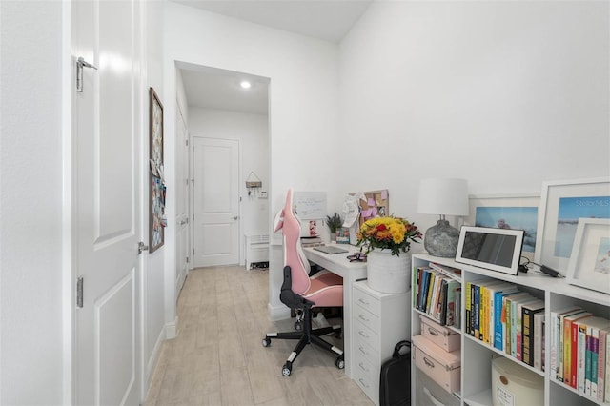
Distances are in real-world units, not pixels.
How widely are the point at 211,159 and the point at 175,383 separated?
3555mm

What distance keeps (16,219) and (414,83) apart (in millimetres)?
2210

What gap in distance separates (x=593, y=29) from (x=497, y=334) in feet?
4.31

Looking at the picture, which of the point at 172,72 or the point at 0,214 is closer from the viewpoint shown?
the point at 0,214

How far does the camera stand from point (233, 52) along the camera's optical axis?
8.21 feet

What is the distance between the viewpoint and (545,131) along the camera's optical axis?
3.82ft

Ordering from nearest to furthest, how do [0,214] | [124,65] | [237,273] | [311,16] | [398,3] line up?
[0,214] < [124,65] < [398,3] < [311,16] < [237,273]

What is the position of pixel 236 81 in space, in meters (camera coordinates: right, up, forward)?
(-0.93, 1.67, 3.45)

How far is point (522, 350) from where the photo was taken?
977 millimetres

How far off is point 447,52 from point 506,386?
6.07 ft

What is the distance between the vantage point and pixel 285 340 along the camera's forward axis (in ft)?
7.32

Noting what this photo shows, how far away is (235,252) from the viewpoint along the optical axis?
15.3 ft

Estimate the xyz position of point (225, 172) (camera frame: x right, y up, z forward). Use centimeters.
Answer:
(-146, 57, 462)

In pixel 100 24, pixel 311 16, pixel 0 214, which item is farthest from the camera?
pixel 311 16

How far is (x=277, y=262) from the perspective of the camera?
267 cm

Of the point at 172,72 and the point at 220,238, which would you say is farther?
the point at 220,238

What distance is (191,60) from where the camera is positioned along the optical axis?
2342mm

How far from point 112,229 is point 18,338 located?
609 millimetres

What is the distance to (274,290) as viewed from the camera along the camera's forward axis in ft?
8.60

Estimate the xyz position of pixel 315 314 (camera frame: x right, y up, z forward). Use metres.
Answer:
(0.10, -1.15, 2.58)

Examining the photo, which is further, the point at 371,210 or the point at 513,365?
the point at 371,210

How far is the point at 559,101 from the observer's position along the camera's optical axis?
1117 mm

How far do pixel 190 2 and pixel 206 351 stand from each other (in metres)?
3.07
